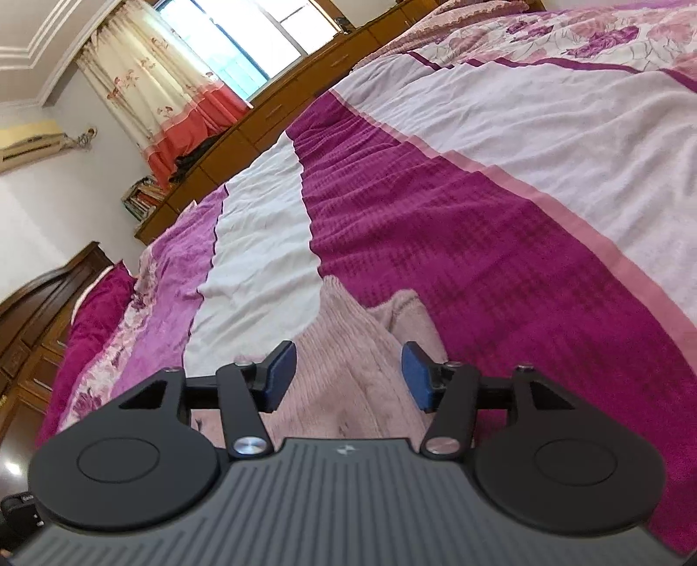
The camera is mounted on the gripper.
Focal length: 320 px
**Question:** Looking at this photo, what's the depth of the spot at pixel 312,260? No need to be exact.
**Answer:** 37 cm

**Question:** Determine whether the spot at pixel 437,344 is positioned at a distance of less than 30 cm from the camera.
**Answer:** yes

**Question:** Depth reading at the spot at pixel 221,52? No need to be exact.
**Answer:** 211 cm

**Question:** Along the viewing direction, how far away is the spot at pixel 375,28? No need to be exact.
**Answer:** 177 cm

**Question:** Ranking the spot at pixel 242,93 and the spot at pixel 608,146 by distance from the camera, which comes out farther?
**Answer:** the spot at pixel 242,93

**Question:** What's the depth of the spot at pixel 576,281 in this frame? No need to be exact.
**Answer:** 14 cm

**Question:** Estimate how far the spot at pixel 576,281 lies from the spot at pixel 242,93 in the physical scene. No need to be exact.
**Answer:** 281 cm

